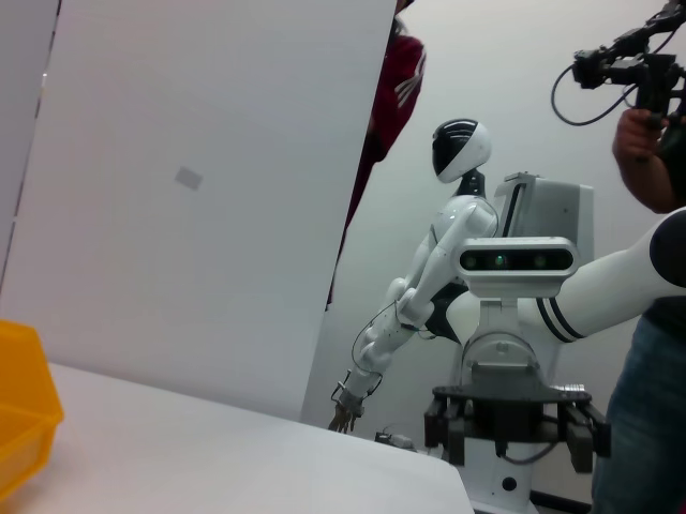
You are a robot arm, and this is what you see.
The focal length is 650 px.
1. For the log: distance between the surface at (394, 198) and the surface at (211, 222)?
Roughly 190 cm.
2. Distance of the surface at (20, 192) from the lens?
Close to 83 cm.
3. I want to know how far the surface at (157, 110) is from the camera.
The depth is 82 cm.
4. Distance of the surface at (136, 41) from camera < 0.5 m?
no
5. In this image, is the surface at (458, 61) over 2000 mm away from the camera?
yes
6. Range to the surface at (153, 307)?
About 83 cm.
